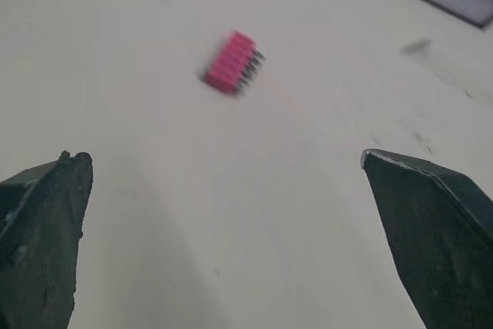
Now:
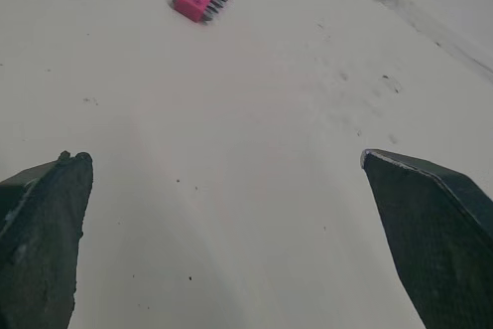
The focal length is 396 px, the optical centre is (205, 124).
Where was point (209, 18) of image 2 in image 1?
[239, 89]
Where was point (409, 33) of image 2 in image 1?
[436, 85]
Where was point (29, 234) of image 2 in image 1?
on the gripper
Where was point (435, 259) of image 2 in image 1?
on the gripper
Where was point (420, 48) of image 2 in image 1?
[448, 101]
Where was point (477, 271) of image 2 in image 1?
on the gripper
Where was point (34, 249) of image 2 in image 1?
on the gripper
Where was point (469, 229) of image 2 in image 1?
on the gripper
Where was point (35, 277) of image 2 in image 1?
on the gripper
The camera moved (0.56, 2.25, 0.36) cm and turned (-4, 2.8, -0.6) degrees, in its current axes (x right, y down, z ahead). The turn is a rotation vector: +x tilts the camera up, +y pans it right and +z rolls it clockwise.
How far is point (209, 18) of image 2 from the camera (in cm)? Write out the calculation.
In image 1: (239, 89)
Lens distortion: small
Corrected for the turn = (239, 89) rotated by (4, -2.8, 0.6) degrees = (220, 61)
Shift in y = 61 - 18 = 43 px
Pixels from centre = 61 - 124 = -63 px
Depth = (focal length × move down - pixels from centre × move ahead) / shift = (396 × 2.25 - (-63) × 0.36) / 43 = (891 - (-22.68)) / 43 = 913.68 / 43 = 21.2 cm
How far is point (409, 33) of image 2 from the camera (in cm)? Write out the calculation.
In image 1: (436, 85)
Lens distortion: small
Corrected for the turn = (436, 85) rotated by (4, -2.8, 0.6) degrees = (413, 61)
Shift in y = 61 - 33 = 28 px
Pixels from centre = 61 - 124 = -63 px
Depth = (focal length × move down - pixels from centre × move ahead) / shift = (396 × 2.25 - (-63) × 0.36) / 28 = (891 - (-22.68)) / 28 = 913.68 / 28 = 32.6 cm
